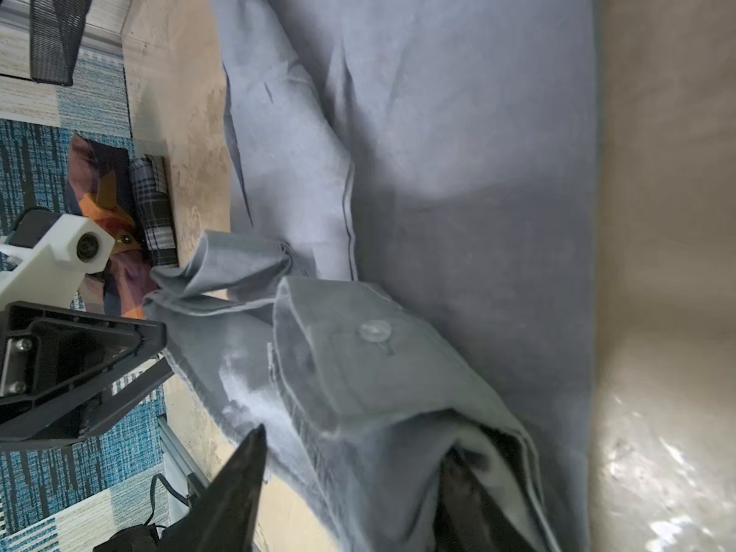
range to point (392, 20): 5.7 inches
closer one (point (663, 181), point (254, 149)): point (663, 181)
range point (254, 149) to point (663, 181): 8.6 inches
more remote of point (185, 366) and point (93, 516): point (93, 516)
